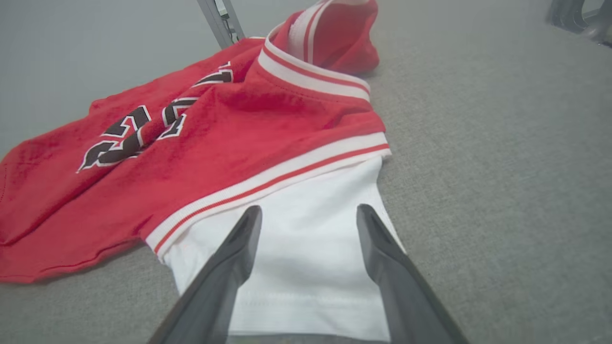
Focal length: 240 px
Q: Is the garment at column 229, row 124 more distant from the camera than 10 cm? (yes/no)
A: Yes
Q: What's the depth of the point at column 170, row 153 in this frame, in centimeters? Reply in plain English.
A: Somewhere near 16.9 cm.
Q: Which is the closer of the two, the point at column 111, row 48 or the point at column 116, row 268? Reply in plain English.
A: It's the point at column 116, row 268.
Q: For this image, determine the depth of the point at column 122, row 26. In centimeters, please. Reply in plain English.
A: The point at column 122, row 26 sits about 53.6 cm away.
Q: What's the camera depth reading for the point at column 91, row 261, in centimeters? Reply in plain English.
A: 14.1 cm, roughly.
